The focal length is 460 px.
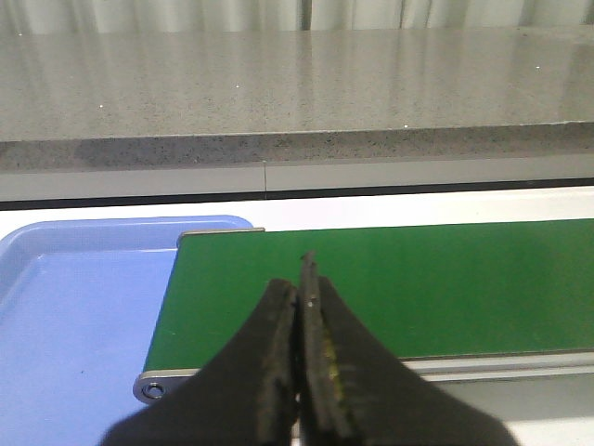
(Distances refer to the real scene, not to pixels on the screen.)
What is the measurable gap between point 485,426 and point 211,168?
1.715 ft

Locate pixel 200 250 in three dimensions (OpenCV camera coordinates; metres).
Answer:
(-0.082, 0.039, 0.386)

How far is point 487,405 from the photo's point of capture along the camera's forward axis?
34.1 cm

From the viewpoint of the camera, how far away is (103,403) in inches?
13.19

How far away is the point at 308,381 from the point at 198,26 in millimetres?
1079

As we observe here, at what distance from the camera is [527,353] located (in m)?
0.296

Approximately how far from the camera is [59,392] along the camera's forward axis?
342 millimetres

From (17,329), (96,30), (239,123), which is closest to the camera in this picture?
(17,329)

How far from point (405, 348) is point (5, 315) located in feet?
1.132

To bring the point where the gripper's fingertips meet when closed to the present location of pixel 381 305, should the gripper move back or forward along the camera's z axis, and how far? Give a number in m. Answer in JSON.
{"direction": "forward", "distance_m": 0.216}

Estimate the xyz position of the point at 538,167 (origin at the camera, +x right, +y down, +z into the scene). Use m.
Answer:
(0.306, -0.047, 0.586)

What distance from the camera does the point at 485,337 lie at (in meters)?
0.307

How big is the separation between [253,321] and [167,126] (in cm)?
49.6

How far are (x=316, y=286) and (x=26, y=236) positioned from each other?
458 millimetres

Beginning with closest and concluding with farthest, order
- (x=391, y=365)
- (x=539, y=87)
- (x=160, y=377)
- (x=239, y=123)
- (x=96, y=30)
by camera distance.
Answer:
(x=391, y=365) < (x=160, y=377) < (x=239, y=123) < (x=539, y=87) < (x=96, y=30)

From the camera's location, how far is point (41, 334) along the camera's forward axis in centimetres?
38.9

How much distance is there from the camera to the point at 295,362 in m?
0.099

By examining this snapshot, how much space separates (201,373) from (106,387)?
1.064 ft

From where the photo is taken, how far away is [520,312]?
12.86 inches

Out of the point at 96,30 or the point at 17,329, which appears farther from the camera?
the point at 96,30

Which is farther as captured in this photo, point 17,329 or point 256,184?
point 256,184

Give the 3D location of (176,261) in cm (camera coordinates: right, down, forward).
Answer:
(-9.8, 4.6, 37.4)

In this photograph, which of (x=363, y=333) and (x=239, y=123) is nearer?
(x=363, y=333)

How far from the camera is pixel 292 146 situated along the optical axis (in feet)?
1.791

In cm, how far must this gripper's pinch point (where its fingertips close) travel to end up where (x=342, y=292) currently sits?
23.2

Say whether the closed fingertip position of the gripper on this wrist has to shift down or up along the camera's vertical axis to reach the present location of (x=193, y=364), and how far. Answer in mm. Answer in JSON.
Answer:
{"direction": "down", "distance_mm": 67}

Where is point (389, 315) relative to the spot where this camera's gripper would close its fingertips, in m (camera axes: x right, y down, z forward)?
(0.065, 0.045, 0.207)
